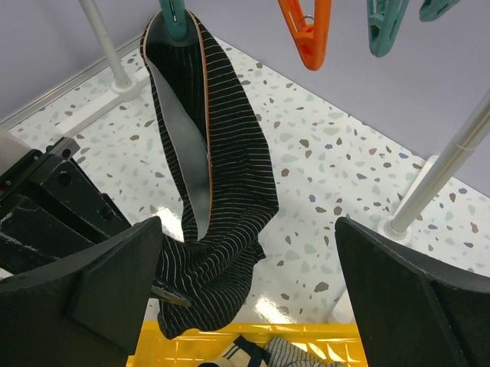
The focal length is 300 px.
left or right of the gripper, the yellow tray at pixel column 335, row 343?
A. right B. left
Answer:
A
Side offset from my fingertips to the white pole at pixel column 475, row 129?
A. right 21 centimeters B. left 21 centimeters
Answer:
A
What's the sideways correction so the jaws line up with the black pinstriped garment at pixel column 210, row 267?
A. left 3 centimeters B. right 3 centimeters
Answer:
A
How much reach is still needed along the approach axis to get level with the yellow tray at pixel column 335, row 343? No need to be exact.
Answer:
2 centimeters
